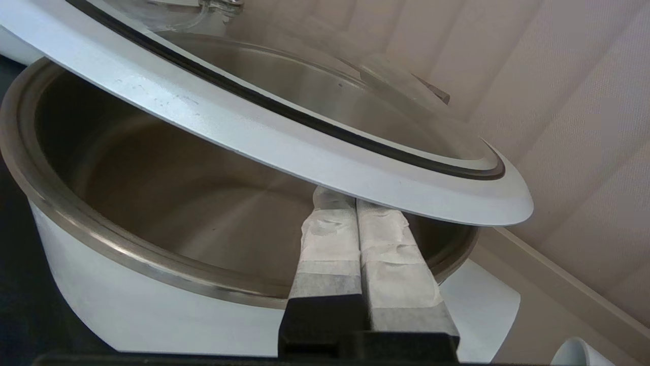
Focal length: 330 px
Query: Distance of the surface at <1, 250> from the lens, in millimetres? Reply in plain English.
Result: The camera sees the surface at <1, 250> at a depth of 216mm.
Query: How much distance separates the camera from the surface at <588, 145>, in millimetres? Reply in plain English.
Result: From the lens, the surface at <588, 145> is about 328mm away.
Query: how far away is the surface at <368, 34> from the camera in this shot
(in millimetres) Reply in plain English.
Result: The surface at <368, 34> is at a depth of 472mm.
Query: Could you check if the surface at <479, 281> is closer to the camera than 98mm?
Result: nope
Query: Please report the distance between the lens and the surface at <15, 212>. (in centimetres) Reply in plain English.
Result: Seen from the camera, the surface at <15, 212> lies at a depth of 23.7cm.
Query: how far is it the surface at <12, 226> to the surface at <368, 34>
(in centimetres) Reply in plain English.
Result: A straight line from the surface at <12, 226> to the surface at <368, 34> would be 44.7cm long.
